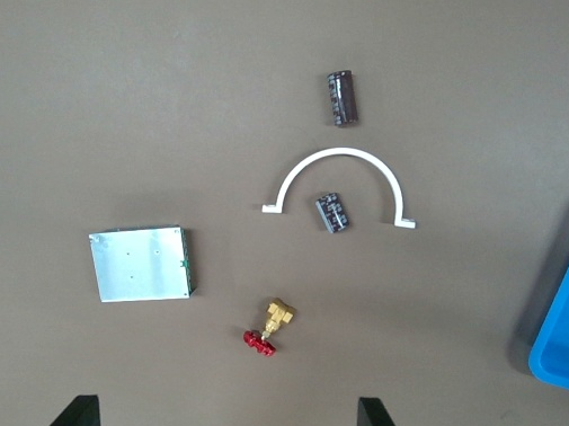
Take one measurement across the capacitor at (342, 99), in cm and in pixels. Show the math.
Real size ≈ 6.5 cm
Endpoints: (338, 71), (346, 125)
Size in pixels = √((346 − 338)² + (125 − 71)²) = 55 px
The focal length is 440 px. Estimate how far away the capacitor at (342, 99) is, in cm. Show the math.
Distance = focal length × real size ÷ size in pixels = 440 × 6.5 ÷ 55 = 52.0 cm
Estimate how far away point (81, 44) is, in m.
0.57
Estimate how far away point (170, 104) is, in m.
0.58
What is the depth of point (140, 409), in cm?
69.3
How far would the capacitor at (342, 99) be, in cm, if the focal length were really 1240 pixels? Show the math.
Distance = focal length × real size ÷ size in pixels = 1240 × 6.5 ÷ 55 = 146.5 cm
